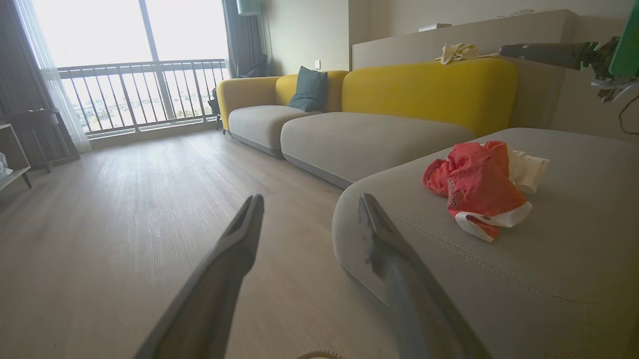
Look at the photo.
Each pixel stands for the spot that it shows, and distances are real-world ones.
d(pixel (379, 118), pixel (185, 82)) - 9.0 ft
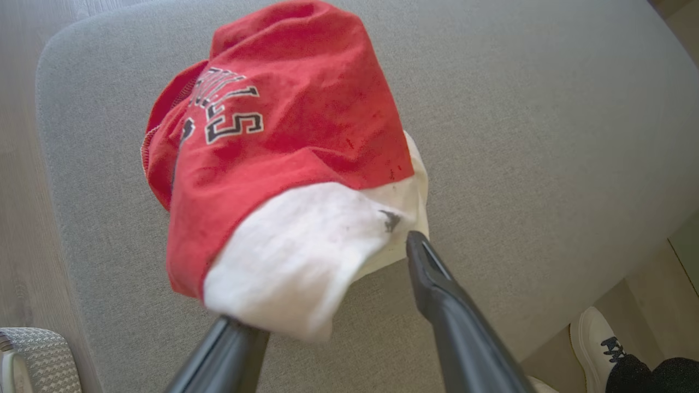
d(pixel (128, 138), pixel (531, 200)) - 1.4 ft
